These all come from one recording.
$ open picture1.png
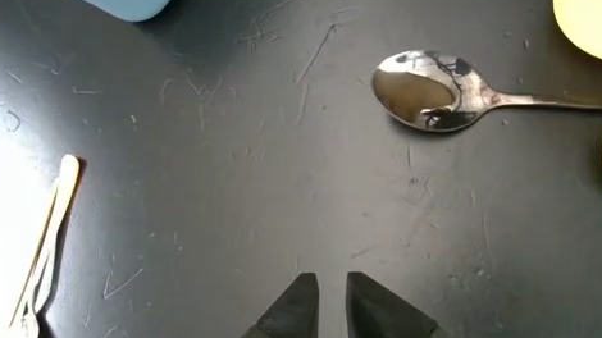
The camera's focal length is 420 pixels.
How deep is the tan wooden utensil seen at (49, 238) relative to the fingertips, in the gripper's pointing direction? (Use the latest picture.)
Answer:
Roughly 185 mm ahead of the tips.
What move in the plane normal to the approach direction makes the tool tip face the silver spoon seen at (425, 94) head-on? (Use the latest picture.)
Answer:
50 mm to the right and 44 mm up, then it's aligned.
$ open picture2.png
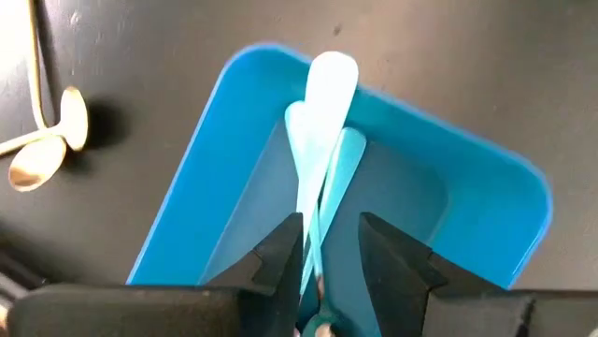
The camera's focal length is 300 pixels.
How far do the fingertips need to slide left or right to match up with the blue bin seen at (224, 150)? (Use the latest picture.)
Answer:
47 mm to the left, more or less.
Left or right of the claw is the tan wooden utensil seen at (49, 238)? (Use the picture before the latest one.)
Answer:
Should be left.
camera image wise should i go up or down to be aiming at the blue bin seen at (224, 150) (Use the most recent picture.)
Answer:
In the picture, up.
